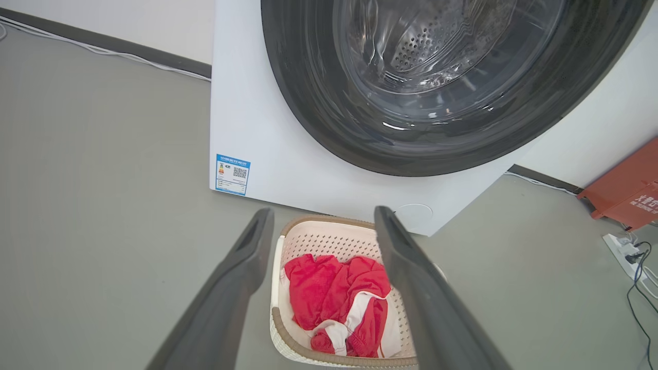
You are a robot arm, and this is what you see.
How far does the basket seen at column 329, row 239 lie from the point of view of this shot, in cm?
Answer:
The distance between the lens and the basket seen at column 329, row 239 is 54.5 cm.
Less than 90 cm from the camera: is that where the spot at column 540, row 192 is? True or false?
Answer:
False
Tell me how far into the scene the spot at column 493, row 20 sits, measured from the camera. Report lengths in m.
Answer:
The spot at column 493, row 20 sits 0.389 m from the camera.
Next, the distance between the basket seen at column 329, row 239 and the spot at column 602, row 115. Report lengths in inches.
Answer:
Straight-line distance, the basket seen at column 329, row 239 to the spot at column 602, row 115: 51.5 in.
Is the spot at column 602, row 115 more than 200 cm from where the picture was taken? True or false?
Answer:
False
